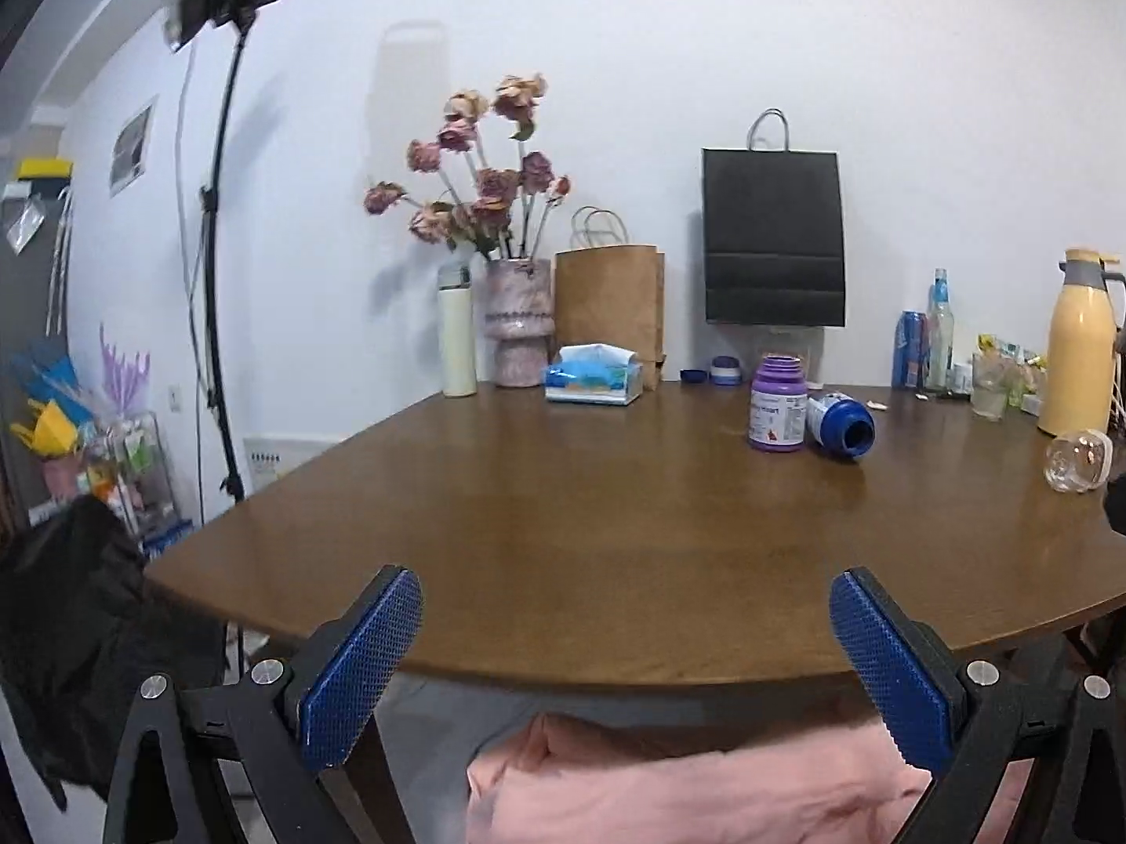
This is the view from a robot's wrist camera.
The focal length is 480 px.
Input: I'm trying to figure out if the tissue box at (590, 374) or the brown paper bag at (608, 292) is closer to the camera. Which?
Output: the tissue box
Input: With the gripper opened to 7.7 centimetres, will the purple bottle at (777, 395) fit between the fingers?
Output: yep
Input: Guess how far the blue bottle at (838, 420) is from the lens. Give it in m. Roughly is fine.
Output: roughly 0.46 metres
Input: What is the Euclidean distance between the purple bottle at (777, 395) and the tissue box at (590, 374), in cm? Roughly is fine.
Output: roughly 32 centimetres
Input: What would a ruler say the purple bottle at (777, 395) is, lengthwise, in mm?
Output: roughly 101 millimetres
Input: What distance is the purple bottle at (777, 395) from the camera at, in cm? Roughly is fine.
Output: roughly 49 centimetres
